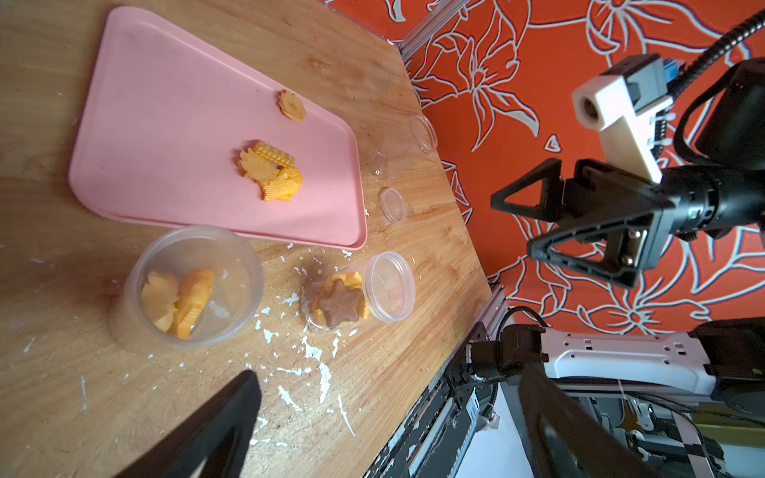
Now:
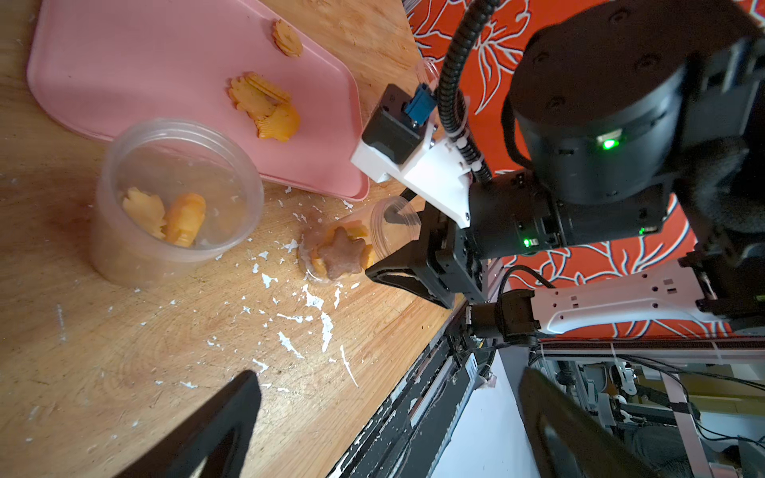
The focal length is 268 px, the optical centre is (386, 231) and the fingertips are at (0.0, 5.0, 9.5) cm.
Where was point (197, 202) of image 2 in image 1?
[206, 276]
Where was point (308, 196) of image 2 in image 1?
[309, 249]
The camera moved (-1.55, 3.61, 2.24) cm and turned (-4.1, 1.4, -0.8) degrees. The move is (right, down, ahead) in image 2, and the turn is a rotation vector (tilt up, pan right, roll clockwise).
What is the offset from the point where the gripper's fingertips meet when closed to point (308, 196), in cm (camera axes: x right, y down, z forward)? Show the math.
In image 1: (309, 249)
Lens distortion: small, but non-square pixels can throw off triangulation
Estimated depth ≈ 32.8 cm
Right of the camera ≈ -9.5 cm
Down from the camera ≈ -4.0 cm
Offset = (right, down, depth) - fingertips = (-9.5, -4.0, 32.8) - (0.0, 5.0, 9.5) = (-9.5, -9.0, 23.3) cm
Would the fingertips close on that exact spot? no
